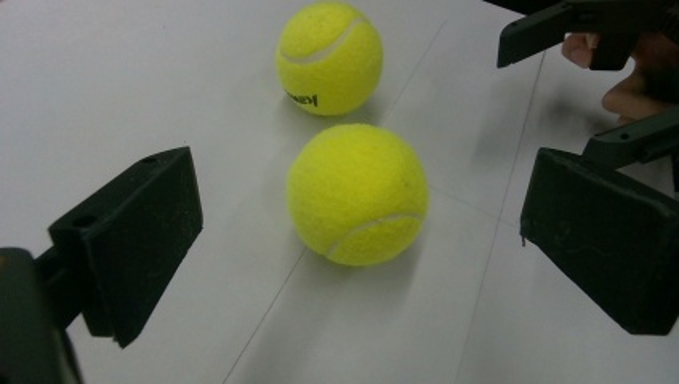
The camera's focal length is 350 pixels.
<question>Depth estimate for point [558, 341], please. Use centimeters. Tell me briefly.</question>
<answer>Close to 17.2 cm.</answer>
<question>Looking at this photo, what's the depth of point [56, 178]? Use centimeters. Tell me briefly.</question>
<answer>18.4 cm.</answer>
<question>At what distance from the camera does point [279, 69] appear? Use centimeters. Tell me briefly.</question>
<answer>20.6 cm or so.</answer>
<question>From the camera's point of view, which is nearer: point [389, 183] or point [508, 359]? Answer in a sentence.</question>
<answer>Point [389, 183] is closer to the camera.</answer>
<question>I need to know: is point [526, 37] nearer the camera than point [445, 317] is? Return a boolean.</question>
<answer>False</answer>
